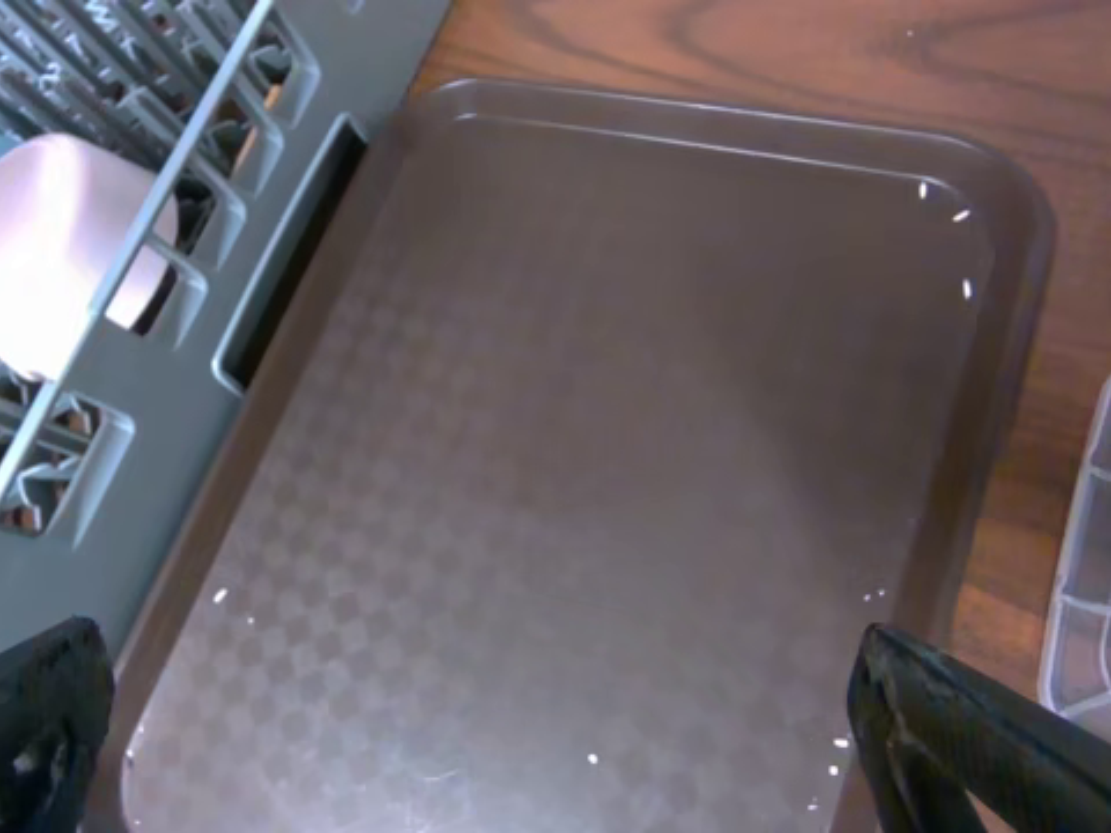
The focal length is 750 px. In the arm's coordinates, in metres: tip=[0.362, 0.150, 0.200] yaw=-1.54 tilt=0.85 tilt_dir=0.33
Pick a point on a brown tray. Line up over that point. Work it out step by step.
Brown tray: pixel (602, 466)
Spot straight below the gripper: (651, 702)
Error right in the image ≈ -0.012 m
Error up in the image ≈ 0.091 m
Image right, in the arm's axes = (cos(yaw), sin(yaw)) = (cos(-1.54), sin(-1.54)) = (0.031, -1.000)
Image up, in the arm's axes = (-sin(yaw), cos(yaw)) = (1.000, 0.031)
Move = error right × image right + error up × image up = -0.012 × (0.031, -1.000) + 0.091 × (1.000, 0.031) = (0.091, 0.015) m
Goal = tip + move = (0.362, 0.150) + (0.091, 0.015) = (0.453, 0.165) m
Length of the move = √(0.091² + 0.015²) = 0.092 m
Lined up before moving (within 0.02 m)? 0.092 ≥ 0.02, so no
